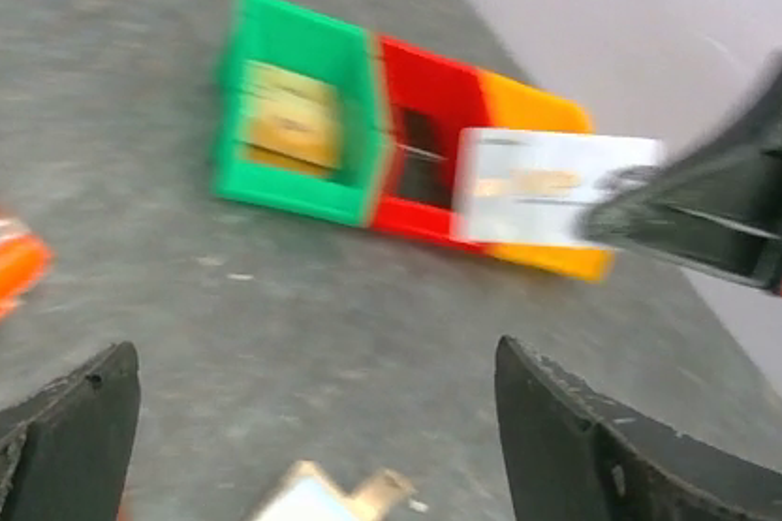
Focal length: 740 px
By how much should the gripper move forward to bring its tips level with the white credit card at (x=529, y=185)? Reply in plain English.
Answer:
Roughly 179 millimetres.
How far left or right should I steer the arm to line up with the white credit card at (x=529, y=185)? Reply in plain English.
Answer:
I'd say 101 millimetres to the right.
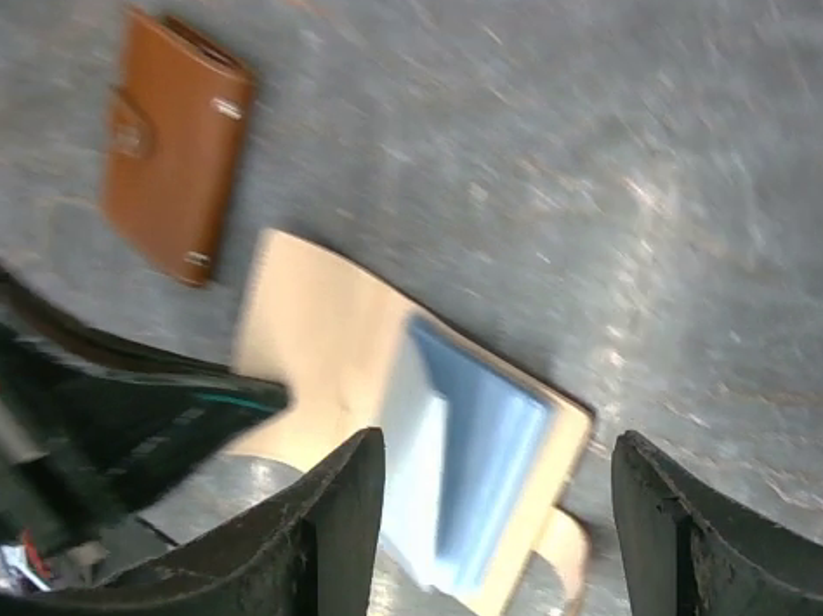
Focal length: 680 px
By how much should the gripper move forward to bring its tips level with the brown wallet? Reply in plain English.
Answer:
Roughly 193 millimetres.
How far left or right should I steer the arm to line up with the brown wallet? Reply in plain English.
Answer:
I'd say 133 millimetres to the left.
